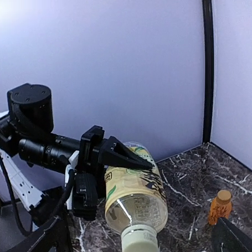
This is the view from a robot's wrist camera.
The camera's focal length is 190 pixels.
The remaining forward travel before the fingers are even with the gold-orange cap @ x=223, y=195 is 28 centimeters.
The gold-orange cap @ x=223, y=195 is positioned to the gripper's right.
